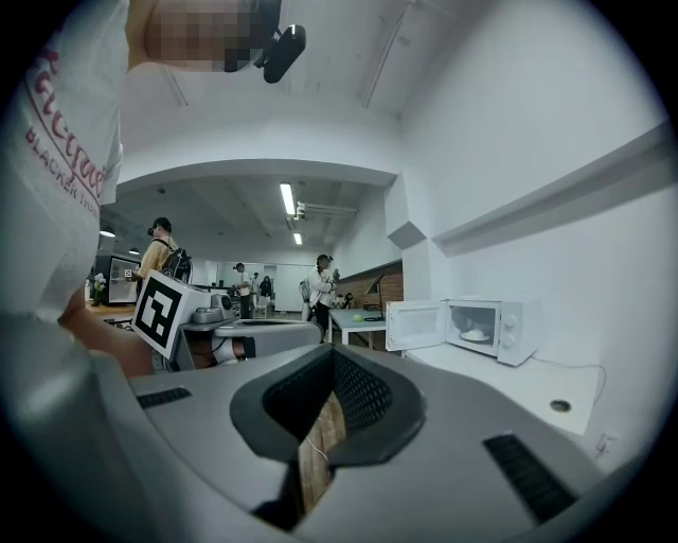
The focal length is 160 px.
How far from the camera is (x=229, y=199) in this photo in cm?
367.8

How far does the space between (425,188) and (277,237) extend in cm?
513.5

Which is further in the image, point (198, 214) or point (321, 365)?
point (198, 214)

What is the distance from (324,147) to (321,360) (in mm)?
1682

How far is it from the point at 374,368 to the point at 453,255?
1.413 metres

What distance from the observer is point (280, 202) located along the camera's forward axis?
394.5cm

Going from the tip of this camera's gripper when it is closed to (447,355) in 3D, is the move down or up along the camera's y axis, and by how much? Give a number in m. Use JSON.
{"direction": "down", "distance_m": 0.371}

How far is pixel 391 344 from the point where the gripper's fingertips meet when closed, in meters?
0.762

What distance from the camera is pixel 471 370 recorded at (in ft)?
1.478

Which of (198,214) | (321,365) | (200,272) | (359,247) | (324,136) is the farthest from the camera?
(200,272)

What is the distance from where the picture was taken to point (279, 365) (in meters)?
0.074

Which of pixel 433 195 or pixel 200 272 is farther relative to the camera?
pixel 200 272

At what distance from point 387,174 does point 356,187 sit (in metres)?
1.985

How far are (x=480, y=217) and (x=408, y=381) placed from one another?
1.135 metres

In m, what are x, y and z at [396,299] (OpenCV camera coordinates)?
(0.835, 0.451, 2.132)

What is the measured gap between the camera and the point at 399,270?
2.062 m

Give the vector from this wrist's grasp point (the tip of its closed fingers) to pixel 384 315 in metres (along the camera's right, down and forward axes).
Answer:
(0.561, 0.515, 1.692)

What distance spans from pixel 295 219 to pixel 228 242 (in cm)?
298.4

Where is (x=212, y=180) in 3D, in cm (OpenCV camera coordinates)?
(-290.2, -201.7, 289.2)

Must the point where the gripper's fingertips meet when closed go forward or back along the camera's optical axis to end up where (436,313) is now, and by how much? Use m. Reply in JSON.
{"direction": "forward", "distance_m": 0.681}

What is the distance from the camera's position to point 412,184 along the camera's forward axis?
127.8 centimetres

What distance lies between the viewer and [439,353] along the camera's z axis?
658mm

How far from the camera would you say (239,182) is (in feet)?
10.162

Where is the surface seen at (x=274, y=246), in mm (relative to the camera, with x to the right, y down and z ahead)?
(-2190, -734, 5392)

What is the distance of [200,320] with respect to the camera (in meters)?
0.120

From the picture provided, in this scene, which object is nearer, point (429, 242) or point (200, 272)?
point (429, 242)

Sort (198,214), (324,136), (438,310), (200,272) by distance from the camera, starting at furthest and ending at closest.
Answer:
(200,272), (198,214), (324,136), (438,310)
